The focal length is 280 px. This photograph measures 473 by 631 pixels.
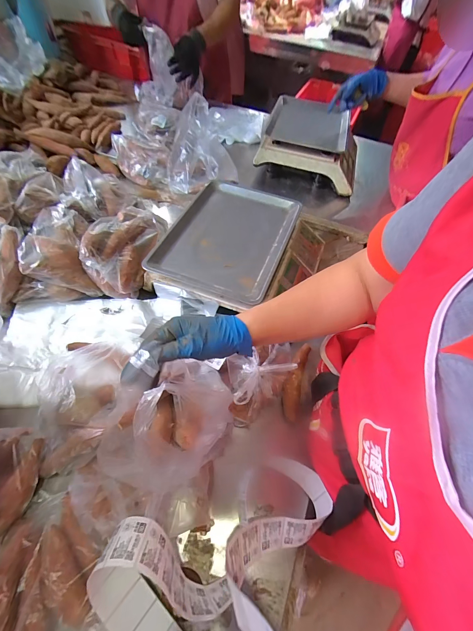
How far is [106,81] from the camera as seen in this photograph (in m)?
1.29

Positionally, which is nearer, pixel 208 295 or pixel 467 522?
pixel 467 522

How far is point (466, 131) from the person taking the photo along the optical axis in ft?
2.18

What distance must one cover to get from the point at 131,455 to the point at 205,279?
336 mm

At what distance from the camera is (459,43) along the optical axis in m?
0.69

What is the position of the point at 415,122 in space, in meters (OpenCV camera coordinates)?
(0.465, -0.498, 0.757)

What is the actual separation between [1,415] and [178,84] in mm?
1192

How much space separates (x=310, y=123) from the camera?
3.072ft

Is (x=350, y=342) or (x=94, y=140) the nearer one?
(x=350, y=342)

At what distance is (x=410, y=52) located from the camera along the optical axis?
2.05 metres

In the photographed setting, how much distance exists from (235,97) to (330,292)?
2.58 meters

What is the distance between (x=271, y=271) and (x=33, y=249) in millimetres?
461

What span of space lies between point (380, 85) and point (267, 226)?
605 millimetres

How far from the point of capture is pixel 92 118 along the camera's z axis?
105.9cm

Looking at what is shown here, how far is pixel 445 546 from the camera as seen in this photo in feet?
0.51

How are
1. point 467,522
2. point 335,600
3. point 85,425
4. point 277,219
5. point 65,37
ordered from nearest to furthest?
point 467,522, point 85,425, point 277,219, point 335,600, point 65,37

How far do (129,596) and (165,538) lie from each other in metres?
0.08

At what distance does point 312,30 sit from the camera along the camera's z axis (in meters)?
2.13

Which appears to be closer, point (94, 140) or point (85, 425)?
point (85, 425)

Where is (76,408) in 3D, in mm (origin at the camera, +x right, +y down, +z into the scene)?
(-223, 130, 389)

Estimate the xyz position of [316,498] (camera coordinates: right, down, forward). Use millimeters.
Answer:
(118, 273, 402)

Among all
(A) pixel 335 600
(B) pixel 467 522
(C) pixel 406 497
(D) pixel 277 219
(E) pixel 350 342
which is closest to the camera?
(B) pixel 467 522

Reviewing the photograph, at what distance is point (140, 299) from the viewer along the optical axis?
60.9 cm
